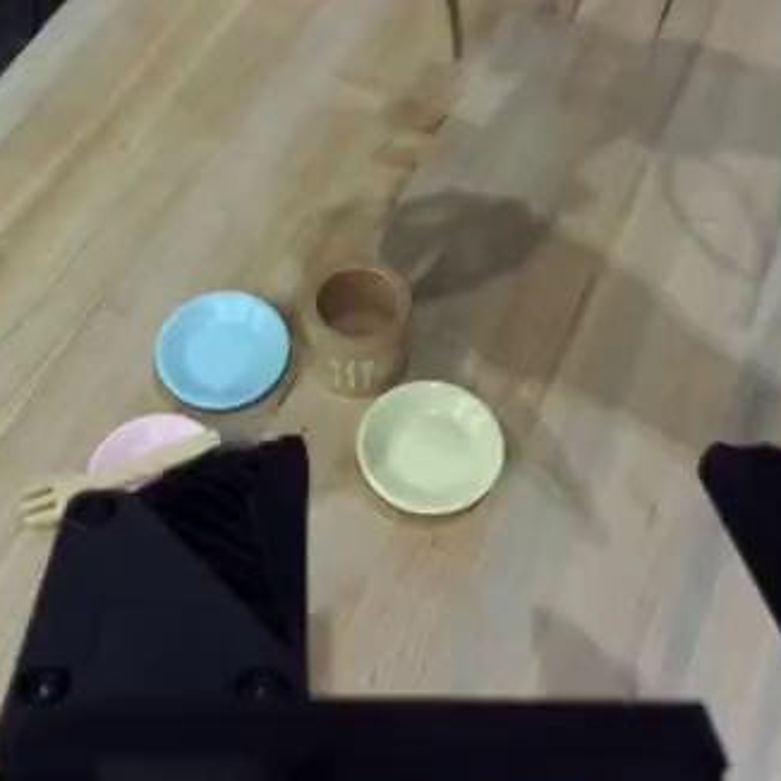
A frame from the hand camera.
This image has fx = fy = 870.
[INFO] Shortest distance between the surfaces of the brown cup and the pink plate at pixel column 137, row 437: 70 millimetres
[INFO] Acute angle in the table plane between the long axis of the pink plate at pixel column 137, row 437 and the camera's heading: 63 degrees
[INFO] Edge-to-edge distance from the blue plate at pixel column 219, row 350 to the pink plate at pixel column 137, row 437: 11 millimetres
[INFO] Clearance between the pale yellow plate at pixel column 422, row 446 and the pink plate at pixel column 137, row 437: 86 millimetres
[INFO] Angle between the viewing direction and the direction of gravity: 27 degrees
